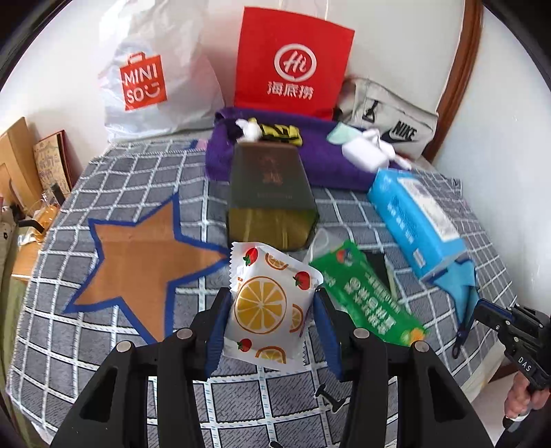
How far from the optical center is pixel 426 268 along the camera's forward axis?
0.685ft

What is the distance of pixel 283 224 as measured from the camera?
0.614 feet

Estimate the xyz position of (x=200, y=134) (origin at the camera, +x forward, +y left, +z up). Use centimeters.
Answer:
(35.5, 13.8, 20.2)

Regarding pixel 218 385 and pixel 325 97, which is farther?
pixel 325 97

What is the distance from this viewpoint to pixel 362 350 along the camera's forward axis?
0.066 m

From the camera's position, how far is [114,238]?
0.189 metres

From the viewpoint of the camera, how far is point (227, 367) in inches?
5.56

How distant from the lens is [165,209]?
22.9cm

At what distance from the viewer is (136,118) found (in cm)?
28.0

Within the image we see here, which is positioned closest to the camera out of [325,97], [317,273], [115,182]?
[317,273]

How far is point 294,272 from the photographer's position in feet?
0.368

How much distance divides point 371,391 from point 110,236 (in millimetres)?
262

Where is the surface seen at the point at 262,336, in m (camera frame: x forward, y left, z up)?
(0.096, 0.005, -0.047)

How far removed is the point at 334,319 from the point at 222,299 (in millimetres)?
55

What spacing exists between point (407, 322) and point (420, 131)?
55.8 centimetres

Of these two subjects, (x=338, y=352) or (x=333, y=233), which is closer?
(x=338, y=352)

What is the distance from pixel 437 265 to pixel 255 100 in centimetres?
43.7

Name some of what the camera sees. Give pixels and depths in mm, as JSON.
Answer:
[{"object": "green packet", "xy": [365, 296], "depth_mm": 168}, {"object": "checked bed cover", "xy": [138, 193], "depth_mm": 240}, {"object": "dark box", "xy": [272, 193], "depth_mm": 180}, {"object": "brown star", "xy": [138, 272], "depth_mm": 175}]
